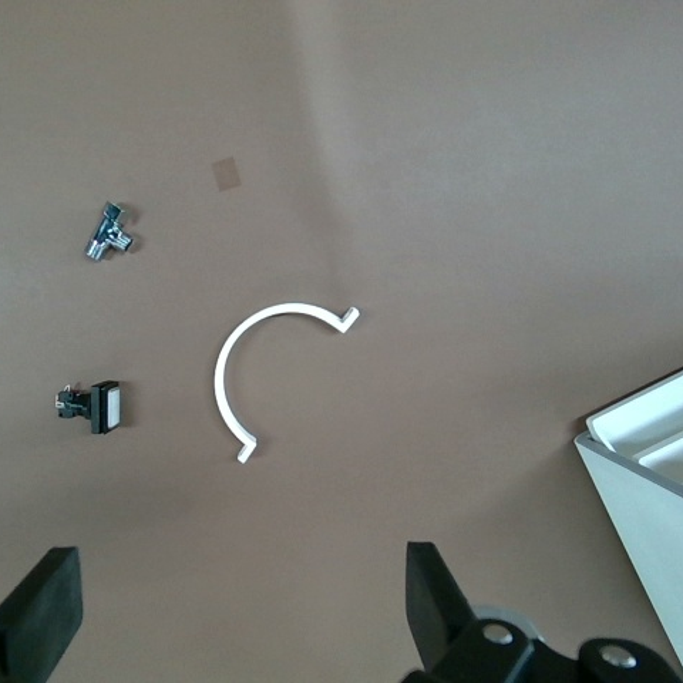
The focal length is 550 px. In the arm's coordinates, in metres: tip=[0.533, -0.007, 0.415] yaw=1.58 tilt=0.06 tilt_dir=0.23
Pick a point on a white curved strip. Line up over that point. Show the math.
White curved strip: at (340, 323)
Going straight down, the gripper lands at: (266, 350)
Offset right in the picture ≈ 0.077 m
Offset up in the picture ≈ 0.028 m
Picture right, in the arm's axes = (cos(yaw), sin(yaw)) = (cos(1.58), sin(1.58)) = (-0.009, 1.000)
Picture up, in the arm's axes = (-sin(yaw), cos(yaw)) = (-1.000, -0.009)
Move = offset right · picture right + offset up · picture up = 0.077 · (-0.009, 1.000) + 0.028 · (-1.000, -0.009) = (-0.029, 0.077) m
Target = tip + move = (0.533, -0.007) + (-0.029, 0.077) = (0.504, 0.070) m
Distance to move = √((-0.029)² + 0.077²) = 0.082 m
Lined up already (within 0.02 m)? 0.082 ≥ 0.02, so no
